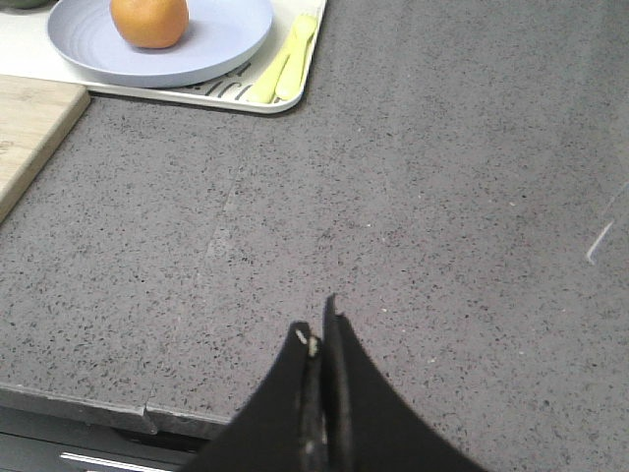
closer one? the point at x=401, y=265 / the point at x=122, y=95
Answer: The point at x=401, y=265, it seems.
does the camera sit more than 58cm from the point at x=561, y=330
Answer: nope
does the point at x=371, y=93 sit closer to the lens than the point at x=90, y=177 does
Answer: nope
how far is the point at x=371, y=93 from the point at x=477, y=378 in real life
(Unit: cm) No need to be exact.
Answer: They're about 29cm apart.
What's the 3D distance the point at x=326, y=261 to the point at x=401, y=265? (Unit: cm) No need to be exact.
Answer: It comes to 5cm.
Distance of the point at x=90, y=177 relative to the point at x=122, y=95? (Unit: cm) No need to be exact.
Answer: It comes to 11cm.
